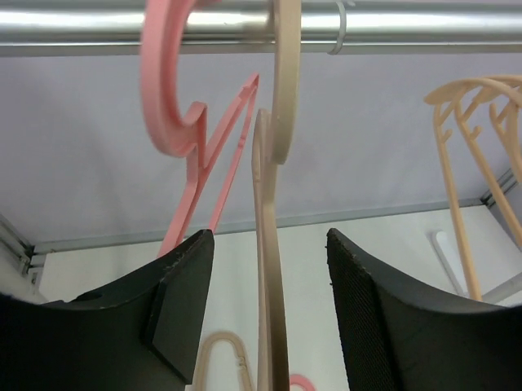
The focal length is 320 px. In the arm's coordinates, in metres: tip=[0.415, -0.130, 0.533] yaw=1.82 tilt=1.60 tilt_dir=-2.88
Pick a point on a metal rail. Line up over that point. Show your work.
Metal rail: pixel (82, 28)
Spot straight below the gripper: below the image
Offset right in the image ≈ -0.072 m
Offset up in the image ≈ 0.030 m
Image right, in the arm's axes = (cos(yaw), sin(yaw)) = (cos(1.82), sin(1.82)) = (-0.247, 0.969)
Image up, in the arm's axes = (-sin(yaw), cos(yaw)) = (-0.969, -0.247)
Move = offset right · image right + offset up · image up = -0.072 · (-0.247, 0.969) + 0.030 · (-0.969, -0.247) = (-0.011, -0.077) m
New position = tip + move = (0.415, -0.130) + (-0.011, -0.077) = (0.404, -0.207) m
Length of the move = √((-0.011)² + (-0.077)²) = 0.078 m
Lined up to begin with (within 0.02 m)? 0.078 ≥ 0.02, so no
